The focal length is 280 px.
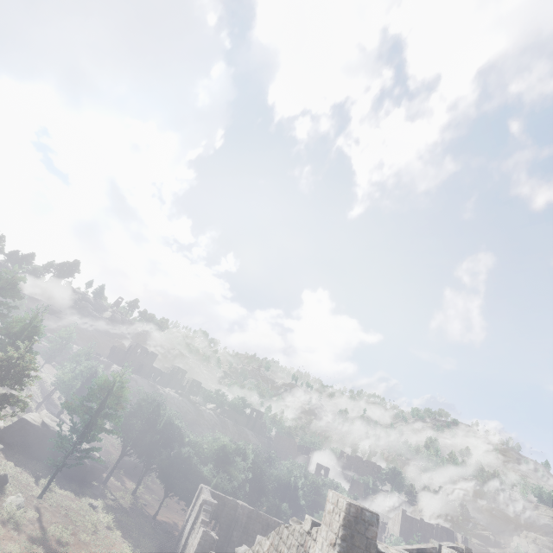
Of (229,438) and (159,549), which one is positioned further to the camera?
(229,438)

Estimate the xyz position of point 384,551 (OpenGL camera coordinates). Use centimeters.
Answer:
(368, -933, -938)

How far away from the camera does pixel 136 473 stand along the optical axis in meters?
48.9

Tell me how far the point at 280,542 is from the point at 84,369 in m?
48.4

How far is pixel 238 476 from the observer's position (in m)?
42.0

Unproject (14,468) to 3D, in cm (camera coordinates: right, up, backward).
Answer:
(-2365, -1734, -2494)

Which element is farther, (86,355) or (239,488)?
(86,355)

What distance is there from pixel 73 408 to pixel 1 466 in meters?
6.49

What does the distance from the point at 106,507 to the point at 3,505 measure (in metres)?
12.5

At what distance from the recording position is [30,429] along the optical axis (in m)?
29.5

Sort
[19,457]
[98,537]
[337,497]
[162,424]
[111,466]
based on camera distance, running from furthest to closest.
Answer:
[111,466], [162,424], [19,457], [98,537], [337,497]

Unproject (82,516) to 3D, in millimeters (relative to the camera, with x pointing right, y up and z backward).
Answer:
(-17627, -21788, -25125)

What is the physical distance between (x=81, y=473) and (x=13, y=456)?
25.5 feet

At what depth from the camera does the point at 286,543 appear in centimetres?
1177

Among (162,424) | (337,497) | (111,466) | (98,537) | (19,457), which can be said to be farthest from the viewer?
(111,466)

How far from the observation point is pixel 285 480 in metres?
56.7

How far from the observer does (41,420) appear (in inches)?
1214

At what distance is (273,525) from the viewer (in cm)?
3234

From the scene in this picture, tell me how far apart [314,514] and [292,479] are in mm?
6916

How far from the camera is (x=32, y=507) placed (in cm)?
2228

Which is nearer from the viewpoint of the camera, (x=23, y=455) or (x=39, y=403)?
(x=23, y=455)

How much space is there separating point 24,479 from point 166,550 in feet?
54.3

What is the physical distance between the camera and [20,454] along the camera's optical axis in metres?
28.1
